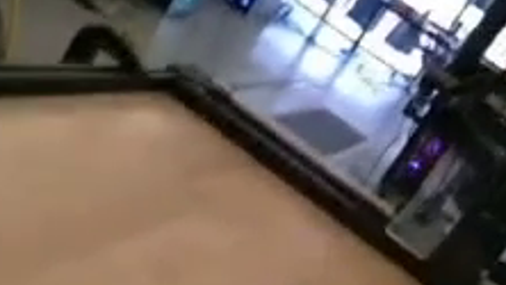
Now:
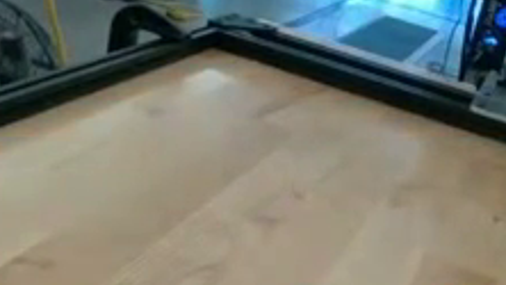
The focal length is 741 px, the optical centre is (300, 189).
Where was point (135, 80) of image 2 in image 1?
[80, 98]
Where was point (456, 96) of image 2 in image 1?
[375, 214]
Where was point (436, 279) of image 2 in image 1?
out of view
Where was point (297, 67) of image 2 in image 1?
[238, 137]
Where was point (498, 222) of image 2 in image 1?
out of view
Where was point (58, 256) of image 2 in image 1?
out of view
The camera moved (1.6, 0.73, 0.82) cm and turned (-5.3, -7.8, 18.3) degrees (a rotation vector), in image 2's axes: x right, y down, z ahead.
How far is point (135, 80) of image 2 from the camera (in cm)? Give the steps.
Match in image 1: (80, 98)
Lens distortion: small
Corrected for the turn = (80, 98) rotated by (5.3, 7.8, -18.3) degrees = (155, 90)
Disparity in x = 155 - 135 = 20 px
Pixels from centre = 155 - 300 = -145 px
Depth = (focal length * move right - pixels from centre * move ahead) / disparity = (741 * 1.6 - (-145) * 0.82) / 20 = (1185.6 - (-118.9)) / 20 = 1304.5 / 20 = 65.2 cm
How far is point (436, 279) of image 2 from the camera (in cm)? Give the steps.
Match in image 1: out of view, so can't triangulate
Estimated depth ≈ 45.2 cm
